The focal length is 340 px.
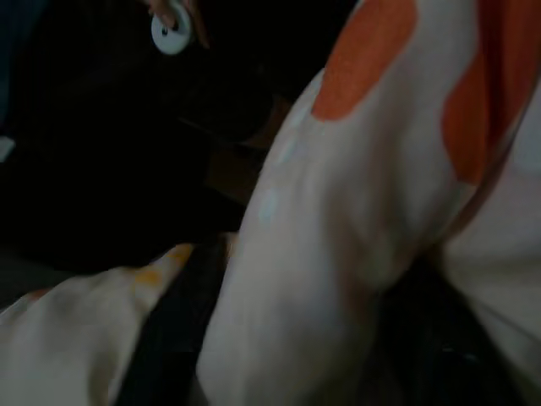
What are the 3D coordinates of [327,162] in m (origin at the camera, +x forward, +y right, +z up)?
(0.062, 0.010, 0.006)

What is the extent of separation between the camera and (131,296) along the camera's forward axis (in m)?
0.11

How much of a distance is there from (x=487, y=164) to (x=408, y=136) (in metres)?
0.02

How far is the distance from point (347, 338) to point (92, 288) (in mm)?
93

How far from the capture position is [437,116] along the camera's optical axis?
0.06 metres

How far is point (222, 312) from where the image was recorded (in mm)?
65

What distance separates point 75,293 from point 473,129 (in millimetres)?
123

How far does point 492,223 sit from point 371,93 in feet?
0.12

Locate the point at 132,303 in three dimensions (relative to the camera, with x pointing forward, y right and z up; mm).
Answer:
(106, -43, -33)

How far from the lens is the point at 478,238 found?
7.1 cm

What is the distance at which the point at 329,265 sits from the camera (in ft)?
0.20

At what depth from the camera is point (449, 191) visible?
0.220 feet

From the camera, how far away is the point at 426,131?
0.204 feet

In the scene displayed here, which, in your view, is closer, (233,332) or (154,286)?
(233,332)

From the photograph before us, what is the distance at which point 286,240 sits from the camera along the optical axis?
62 millimetres

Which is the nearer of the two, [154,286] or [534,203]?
[534,203]

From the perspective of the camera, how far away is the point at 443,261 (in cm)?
7.4

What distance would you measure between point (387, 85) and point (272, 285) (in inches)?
1.62

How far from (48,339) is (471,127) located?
0.12 metres

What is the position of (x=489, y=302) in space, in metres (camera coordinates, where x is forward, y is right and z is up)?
(0.072, 0.046, -0.022)

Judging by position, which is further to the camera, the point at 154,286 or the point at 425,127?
the point at 154,286
